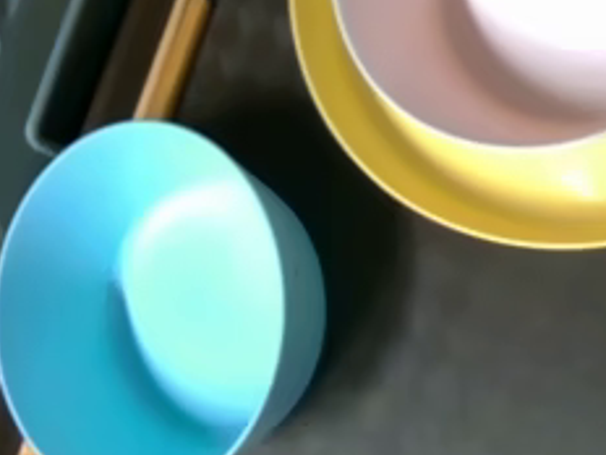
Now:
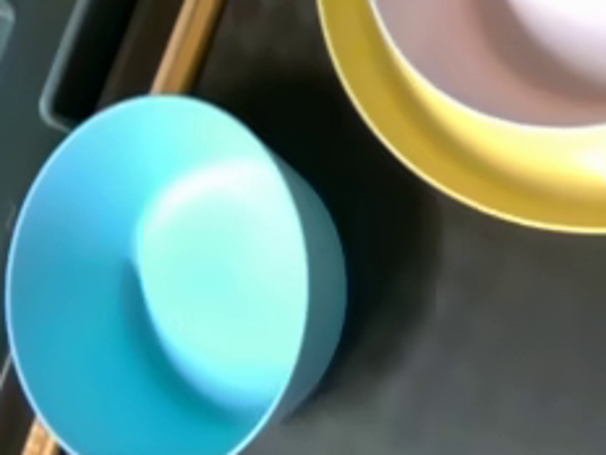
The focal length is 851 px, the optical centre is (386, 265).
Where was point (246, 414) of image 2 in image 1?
[227, 431]
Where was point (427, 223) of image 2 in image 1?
[402, 242]
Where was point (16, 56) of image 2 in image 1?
[2, 82]
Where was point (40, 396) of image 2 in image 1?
[27, 416]
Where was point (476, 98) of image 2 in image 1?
[444, 120]
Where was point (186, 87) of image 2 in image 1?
[168, 113]
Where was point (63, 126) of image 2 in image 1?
[49, 151]
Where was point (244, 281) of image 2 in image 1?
[227, 300]
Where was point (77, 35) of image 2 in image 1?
[61, 62]
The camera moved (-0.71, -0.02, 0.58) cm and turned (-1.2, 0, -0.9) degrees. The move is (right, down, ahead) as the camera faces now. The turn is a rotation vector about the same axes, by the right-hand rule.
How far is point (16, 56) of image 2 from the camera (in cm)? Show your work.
Same point in image 1: (2, 82)
Lens distortion: small
Without the rotation = (2, 82) rotated by (1.2, 0, 0.9) degrees = (3, 57)
Shift in x = 3 - 16 = -13 px
Pixels from centre = 3 - 386 = -383 px
Depth = (focal length × move right - pixels from centre × move ahead) / shift = (851 × (-0.71) - (-383) × 0.58) / (-13) = (-604.21 - (-222.14)) / (-13) = -382.07 / (-13) = 29.4 cm
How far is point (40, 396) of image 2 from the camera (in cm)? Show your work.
Same point in image 1: (27, 416)
Lens distortion: small
Without the rotation = (27, 416) rotated by (1.2, 0, 0.9) degrees = (26, 392)
Shift in x = 26 - 40 = -14 px
Pixels from centre = 26 - 386 = -360 px
Depth = (focal length × move right - pixels from centre × move ahead) / shift = (851 × (-0.71) - (-360) × 0.58) / (-14) = (-604.21 - (-208.8)) / (-14) = -395.41 / (-14) = 28.2 cm
